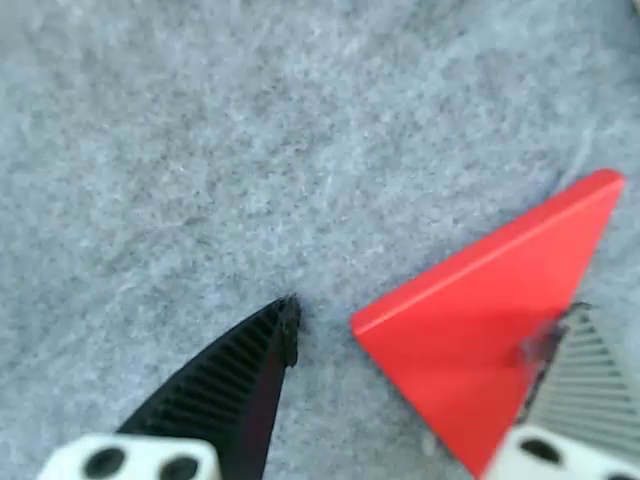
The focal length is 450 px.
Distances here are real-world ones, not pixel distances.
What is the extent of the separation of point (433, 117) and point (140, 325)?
0.087 meters

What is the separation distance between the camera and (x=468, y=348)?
0.362 feet

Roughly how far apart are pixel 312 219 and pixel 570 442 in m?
0.064

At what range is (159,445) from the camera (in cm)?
7.4

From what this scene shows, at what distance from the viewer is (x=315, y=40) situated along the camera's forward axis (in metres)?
0.088

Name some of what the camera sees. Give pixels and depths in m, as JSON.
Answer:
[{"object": "red triangle", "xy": [500, 290], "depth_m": 0.104}]

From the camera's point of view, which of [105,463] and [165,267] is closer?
[105,463]

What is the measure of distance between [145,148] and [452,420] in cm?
10.2

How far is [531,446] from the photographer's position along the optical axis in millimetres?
74

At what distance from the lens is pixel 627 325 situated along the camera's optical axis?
0.119 metres

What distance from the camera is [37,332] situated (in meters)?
0.117

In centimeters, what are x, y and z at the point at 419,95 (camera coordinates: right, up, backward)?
(2.1, 3.0, -9.3)

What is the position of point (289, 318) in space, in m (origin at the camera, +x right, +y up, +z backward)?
(-0.007, -0.019, -0.110)

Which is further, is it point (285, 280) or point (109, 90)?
point (285, 280)

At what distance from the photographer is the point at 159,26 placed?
3.37 inches

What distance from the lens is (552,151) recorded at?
98 millimetres

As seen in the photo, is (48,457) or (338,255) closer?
(338,255)

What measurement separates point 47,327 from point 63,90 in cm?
6.1
